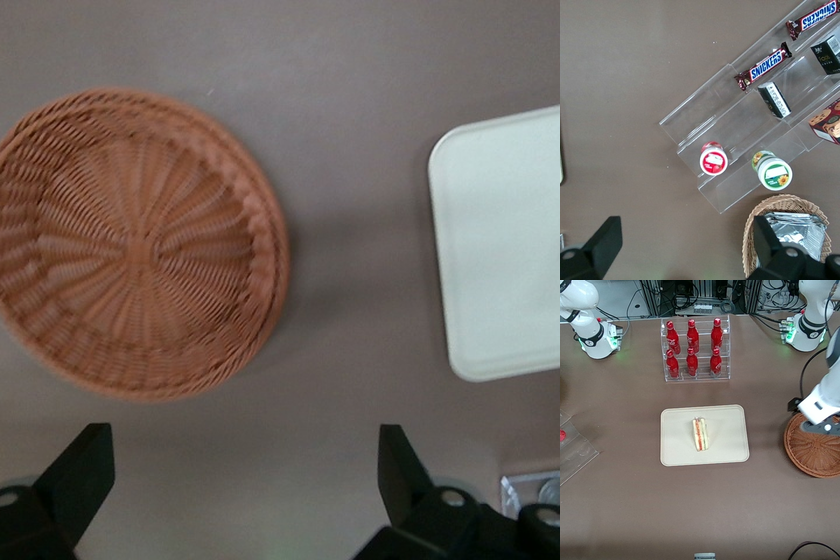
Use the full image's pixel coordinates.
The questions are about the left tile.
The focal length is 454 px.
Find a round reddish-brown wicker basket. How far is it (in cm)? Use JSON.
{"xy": [127, 241], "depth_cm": 44.8}
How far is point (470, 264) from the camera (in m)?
0.459
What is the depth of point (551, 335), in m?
0.481
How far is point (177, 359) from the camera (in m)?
0.473
